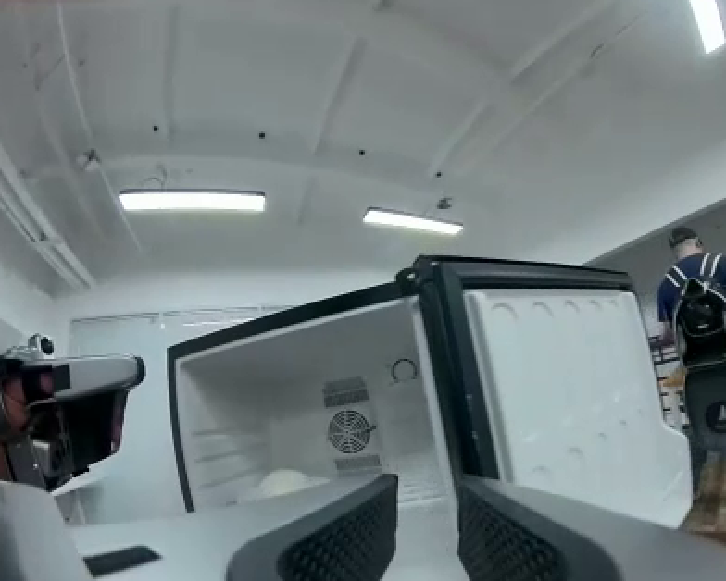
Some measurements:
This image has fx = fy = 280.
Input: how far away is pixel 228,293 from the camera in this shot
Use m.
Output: 3.39
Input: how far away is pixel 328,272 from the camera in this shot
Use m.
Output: 4.02
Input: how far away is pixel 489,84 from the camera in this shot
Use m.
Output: 2.36
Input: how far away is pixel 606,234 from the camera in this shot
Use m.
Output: 2.38
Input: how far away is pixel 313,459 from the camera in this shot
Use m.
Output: 0.48
